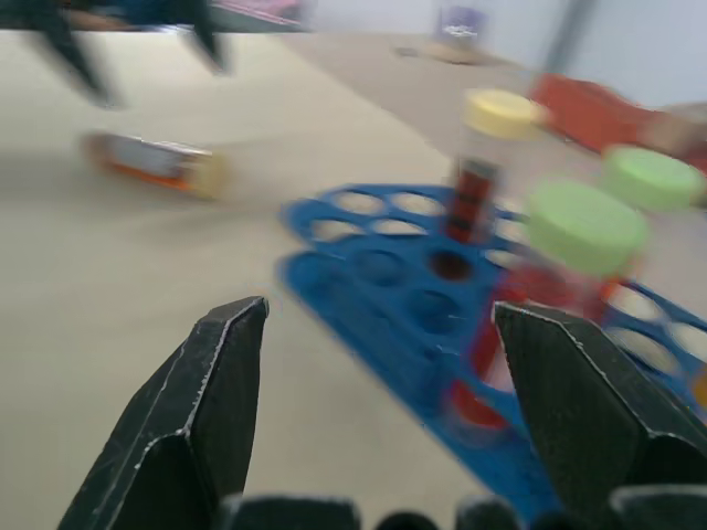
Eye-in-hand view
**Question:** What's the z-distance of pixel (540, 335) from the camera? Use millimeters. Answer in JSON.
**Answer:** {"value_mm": 83}

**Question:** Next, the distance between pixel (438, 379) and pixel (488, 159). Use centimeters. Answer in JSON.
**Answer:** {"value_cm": 10}

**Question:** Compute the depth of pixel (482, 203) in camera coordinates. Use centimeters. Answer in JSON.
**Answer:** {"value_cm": 22}

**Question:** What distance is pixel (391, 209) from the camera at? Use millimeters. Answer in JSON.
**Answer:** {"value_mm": 248}

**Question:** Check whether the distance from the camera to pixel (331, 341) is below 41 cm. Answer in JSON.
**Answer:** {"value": true}

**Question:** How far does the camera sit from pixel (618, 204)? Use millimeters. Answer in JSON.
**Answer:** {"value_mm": 131}

